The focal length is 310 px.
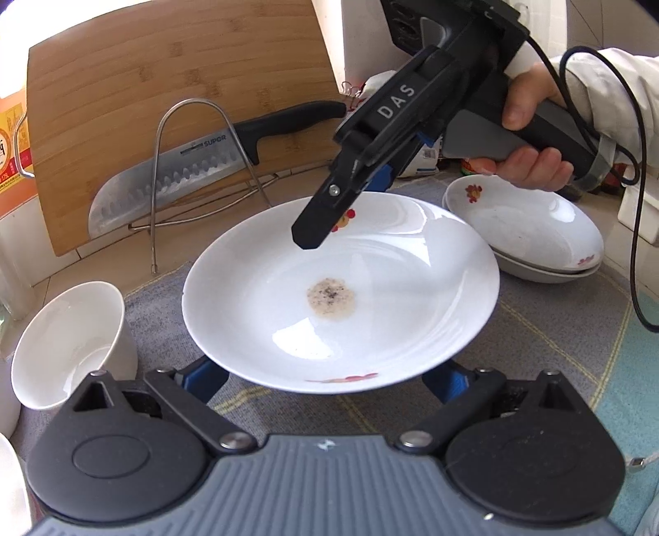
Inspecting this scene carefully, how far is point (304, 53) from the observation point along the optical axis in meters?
0.288

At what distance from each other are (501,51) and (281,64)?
0.243 metres

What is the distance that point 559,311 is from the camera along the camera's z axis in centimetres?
20.3

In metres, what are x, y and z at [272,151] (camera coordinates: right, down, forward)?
(-0.055, -0.130, 0.296)

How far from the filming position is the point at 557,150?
13.8cm

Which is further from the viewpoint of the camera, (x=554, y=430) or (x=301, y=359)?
(x=301, y=359)

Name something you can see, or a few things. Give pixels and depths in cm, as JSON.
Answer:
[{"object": "cutting board", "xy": [165, 83], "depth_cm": 22.8}, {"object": "knife", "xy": [198, 165], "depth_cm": 25.9}, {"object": "white bowl", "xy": [70, 342], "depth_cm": 17.0}, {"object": "grey mat", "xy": [536, 330], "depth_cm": 19.2}, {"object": "white plate", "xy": [350, 289], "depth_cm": 18.2}]

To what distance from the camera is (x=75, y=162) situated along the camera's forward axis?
0.202 meters

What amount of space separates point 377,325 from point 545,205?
0.955 ft

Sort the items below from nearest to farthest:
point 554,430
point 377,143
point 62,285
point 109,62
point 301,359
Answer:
1. point 554,430
2. point 377,143
3. point 301,359
4. point 109,62
5. point 62,285

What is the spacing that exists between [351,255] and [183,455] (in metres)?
0.171

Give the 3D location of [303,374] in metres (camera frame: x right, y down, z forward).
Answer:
(-0.010, 0.043, 0.131)

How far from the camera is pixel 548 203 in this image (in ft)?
0.945

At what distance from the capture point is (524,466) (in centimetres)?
4.4

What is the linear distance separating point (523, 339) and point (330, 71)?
344 millimetres

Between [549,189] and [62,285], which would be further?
[62,285]

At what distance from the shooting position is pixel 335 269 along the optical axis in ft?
0.644

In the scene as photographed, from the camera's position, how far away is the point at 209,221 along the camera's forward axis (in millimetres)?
337
